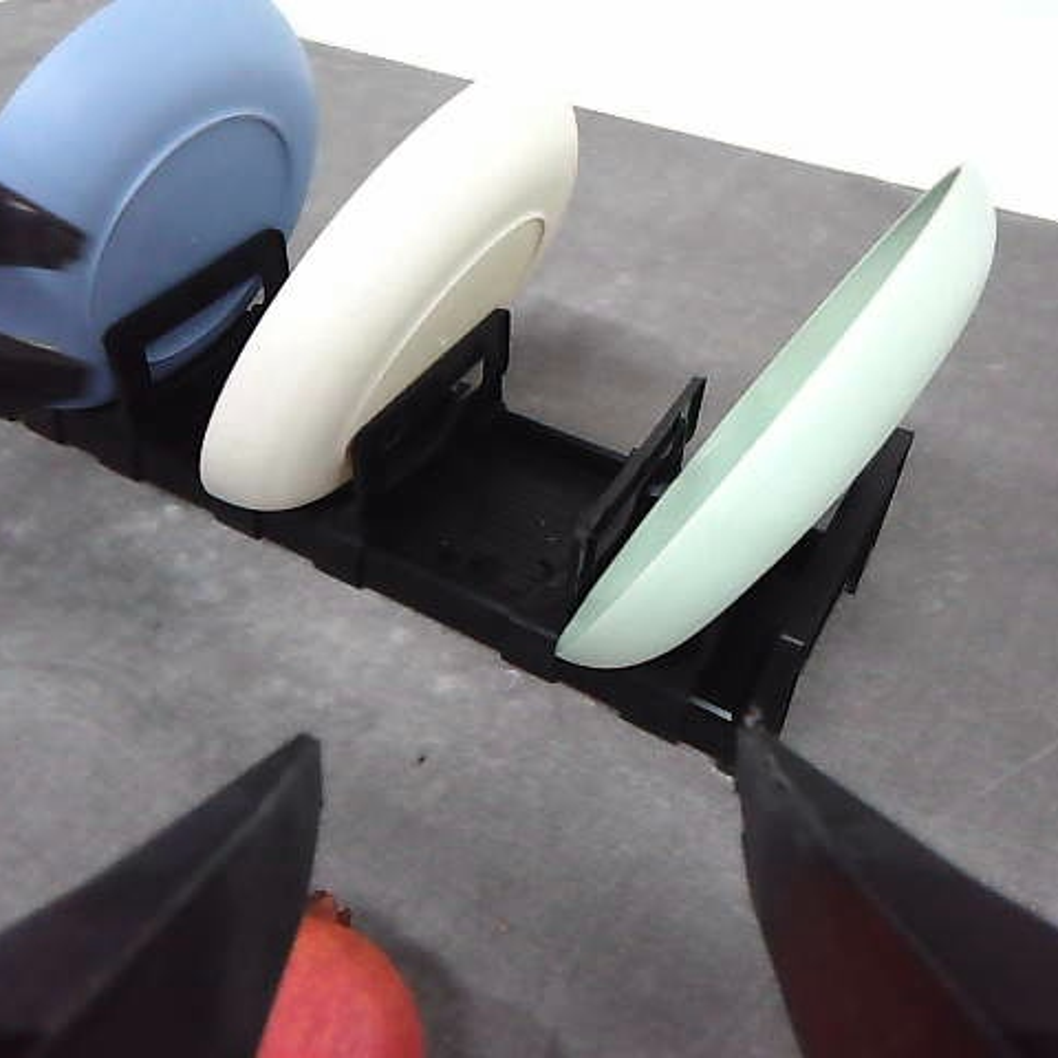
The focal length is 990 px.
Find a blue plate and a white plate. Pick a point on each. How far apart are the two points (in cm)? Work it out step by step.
Blue plate: at (164, 131), depth ≈ 35.5 cm
White plate: at (437, 241), depth ≈ 30.4 cm
Difference in the image plane ≈ 11.4 cm
Depth difference = 35.5 - 30.4 = 5.1 cm
Straight-line distance = sqrt(difference in the image plane^2 + depth difference^2) = sqrt(11.4^2 + 5.1^2) = 12.5 cm
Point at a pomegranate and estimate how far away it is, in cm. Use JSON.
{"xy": [344, 1003], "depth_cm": 23.4}
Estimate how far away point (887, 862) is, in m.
0.091
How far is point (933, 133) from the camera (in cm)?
64.2
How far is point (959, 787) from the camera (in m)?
0.348
